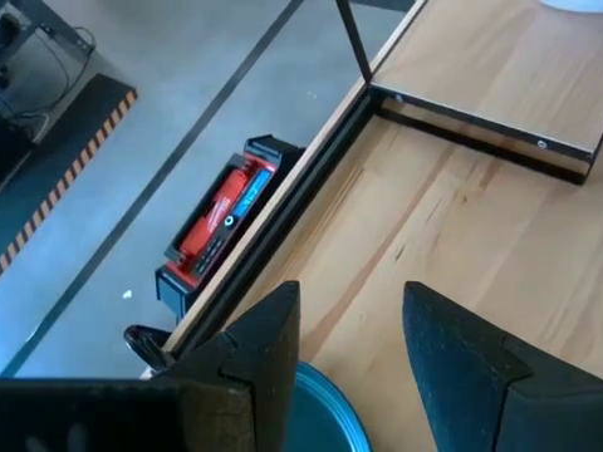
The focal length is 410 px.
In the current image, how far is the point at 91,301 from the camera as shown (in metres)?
1.797

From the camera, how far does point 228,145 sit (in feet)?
5.951

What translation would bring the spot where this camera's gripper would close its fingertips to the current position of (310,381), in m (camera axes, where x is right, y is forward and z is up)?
(-0.007, 0.209, -0.102)

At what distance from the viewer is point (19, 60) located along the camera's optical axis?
2.810m

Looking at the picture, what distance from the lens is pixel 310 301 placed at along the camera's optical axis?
0.372 m

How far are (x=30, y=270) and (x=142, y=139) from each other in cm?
85.9

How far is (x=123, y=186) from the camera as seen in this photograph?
2.022 metres

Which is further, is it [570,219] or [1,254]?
[1,254]

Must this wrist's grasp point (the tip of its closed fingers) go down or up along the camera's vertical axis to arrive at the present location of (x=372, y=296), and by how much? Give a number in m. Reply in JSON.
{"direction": "down", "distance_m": 0.042}

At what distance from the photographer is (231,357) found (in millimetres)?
66

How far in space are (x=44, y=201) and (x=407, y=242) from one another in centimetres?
243.3

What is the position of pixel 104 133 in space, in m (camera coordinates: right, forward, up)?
(-1.079, 2.276, 0.507)

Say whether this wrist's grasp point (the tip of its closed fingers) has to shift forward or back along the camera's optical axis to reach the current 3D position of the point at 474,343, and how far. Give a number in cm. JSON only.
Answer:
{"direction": "back", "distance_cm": 4.0}

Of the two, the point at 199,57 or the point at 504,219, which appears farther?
the point at 199,57

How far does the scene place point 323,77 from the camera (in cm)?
173.6

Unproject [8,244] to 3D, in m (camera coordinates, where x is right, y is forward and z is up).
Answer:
(-1.588, 2.253, -0.099)

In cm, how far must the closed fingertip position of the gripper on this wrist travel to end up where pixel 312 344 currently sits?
26.1

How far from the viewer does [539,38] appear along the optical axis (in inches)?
13.00

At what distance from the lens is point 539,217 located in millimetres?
318

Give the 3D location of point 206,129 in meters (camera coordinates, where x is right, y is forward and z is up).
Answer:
(-0.442, 1.923, 0.449)

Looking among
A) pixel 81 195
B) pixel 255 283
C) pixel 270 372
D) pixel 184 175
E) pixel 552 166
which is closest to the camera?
pixel 270 372

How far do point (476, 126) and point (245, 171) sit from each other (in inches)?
32.09

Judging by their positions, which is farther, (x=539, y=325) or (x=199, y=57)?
(x=199, y=57)

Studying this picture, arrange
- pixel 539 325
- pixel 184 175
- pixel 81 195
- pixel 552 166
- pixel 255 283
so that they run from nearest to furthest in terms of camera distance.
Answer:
pixel 539 325
pixel 552 166
pixel 255 283
pixel 184 175
pixel 81 195

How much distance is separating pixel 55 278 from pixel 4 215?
743mm

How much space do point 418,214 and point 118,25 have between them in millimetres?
2981

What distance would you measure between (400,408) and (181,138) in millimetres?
1877
